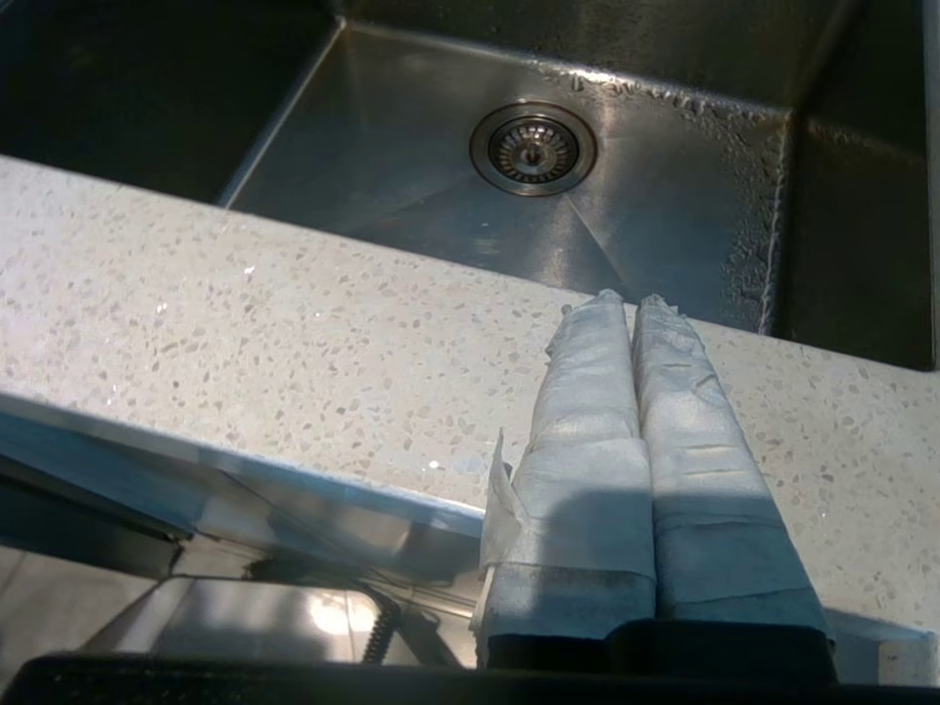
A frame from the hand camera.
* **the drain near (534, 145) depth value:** 0.593 m.
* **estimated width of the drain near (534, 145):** 0.116 m.
